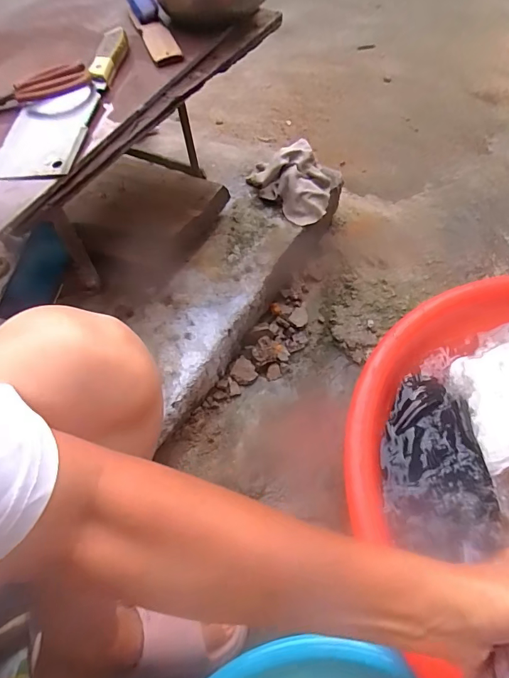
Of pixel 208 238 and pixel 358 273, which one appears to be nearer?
pixel 208 238

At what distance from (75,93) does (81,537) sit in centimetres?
52.5

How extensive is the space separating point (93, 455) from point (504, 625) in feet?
0.808

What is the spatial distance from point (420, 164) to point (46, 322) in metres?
1.123

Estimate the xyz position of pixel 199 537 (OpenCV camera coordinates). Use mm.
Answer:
(-29, 107, 222)

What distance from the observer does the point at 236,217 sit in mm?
786

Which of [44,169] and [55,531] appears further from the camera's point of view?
[44,169]

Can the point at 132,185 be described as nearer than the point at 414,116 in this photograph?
Yes

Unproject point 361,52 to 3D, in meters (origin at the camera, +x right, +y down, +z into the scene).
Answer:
(0.430, -1.150, 1.589)

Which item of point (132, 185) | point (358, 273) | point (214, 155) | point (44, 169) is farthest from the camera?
point (214, 155)

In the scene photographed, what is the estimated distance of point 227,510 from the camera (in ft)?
0.766

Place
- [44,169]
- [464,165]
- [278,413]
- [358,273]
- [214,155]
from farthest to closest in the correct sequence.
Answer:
[464,165]
[214,155]
[358,273]
[278,413]
[44,169]

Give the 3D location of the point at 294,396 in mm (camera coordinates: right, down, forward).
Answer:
(70, 101, 705)

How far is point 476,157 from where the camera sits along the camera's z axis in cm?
111.4

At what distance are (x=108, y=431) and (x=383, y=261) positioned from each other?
75.6cm

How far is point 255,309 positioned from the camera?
0.708m

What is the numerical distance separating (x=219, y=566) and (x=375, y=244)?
833mm

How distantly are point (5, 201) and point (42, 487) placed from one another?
0.353m

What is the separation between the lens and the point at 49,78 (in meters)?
0.535

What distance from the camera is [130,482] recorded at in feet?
0.754

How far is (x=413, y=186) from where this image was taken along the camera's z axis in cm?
103.5

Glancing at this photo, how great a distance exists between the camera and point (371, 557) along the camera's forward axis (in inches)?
9.28

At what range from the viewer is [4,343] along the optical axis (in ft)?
0.835
